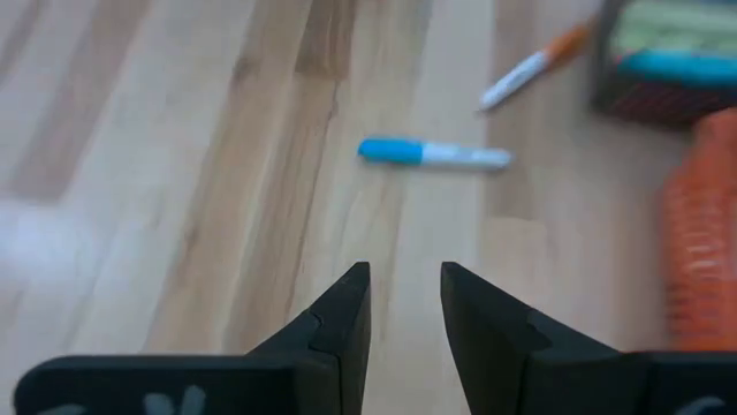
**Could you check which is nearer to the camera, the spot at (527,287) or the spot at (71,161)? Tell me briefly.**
The spot at (527,287), it seems.

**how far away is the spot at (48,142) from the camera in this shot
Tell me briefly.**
I'd say 255 millimeters.

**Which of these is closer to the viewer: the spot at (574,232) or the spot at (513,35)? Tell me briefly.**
The spot at (574,232) sits closer.

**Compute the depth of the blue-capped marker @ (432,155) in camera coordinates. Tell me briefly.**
Depth: 217 millimeters.

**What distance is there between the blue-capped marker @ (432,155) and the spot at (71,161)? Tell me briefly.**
Best guess: 238 millimeters.

